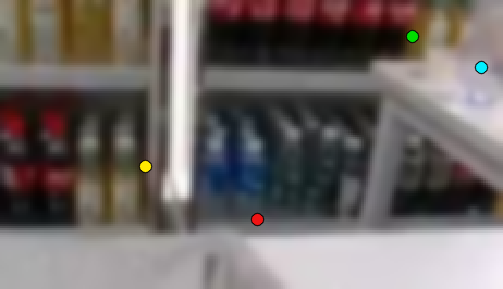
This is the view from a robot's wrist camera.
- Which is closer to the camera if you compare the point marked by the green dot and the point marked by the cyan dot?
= point marked by the cyan dot
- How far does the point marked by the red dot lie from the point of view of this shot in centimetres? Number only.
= 126.6
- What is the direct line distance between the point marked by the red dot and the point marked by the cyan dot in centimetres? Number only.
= 59.0
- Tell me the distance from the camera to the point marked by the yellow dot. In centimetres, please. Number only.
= 119.9
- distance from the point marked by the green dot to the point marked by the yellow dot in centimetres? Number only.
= 60.7
